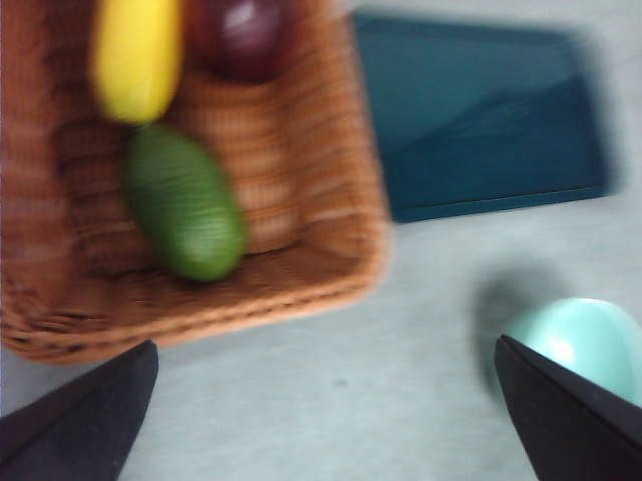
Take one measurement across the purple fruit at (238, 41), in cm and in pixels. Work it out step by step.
Physical span ≈ 5.3 cm
Edge pixels: (187, 41), (284, 41)
Span in the image = 284 − 187 = 97 px
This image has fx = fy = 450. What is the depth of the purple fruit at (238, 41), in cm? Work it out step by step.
Distance from the camera = focal length × physical span / span in the image = 450 × 5.3 / 97 = 24.6 cm
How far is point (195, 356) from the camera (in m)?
0.281
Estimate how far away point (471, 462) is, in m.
0.345
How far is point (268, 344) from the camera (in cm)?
29.7
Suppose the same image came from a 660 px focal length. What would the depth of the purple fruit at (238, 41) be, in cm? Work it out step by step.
Distance from the camera = focal length × physical span / span in the image = 660 × 5.3 / 97 = 36.1 cm
